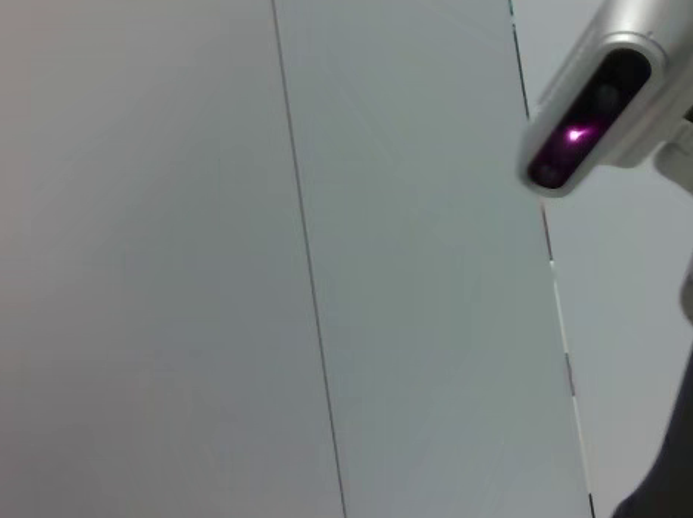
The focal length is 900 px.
Input: Report the depth value at the point at (x=325, y=58). In mm, please.
Output: 741 mm, roughly.
Input: I'd like the distance from the camera to the point at (x=516, y=416). In mm, please.
Output: Depth: 896 mm.
Input: What is the Euclidean distance between the point at (x=476, y=495) and the point at (x=325, y=58) in mm?
Output: 413 mm
Input: Is distance camera to the point at (x=476, y=495) smaller than 1000 mm? (yes/no)
Output: yes
Input: Out of the point at (x=309, y=511) and the point at (x=480, y=411), which one is the farther away?
Output: The point at (x=480, y=411) is farther.
Input: How far is the point at (x=327, y=402) from where the picture was taken in mm?
Output: Somewhere near 695 mm.
Input: depth of the point at (x=251, y=411)
In mm, please.
Output: Estimated at 634 mm.
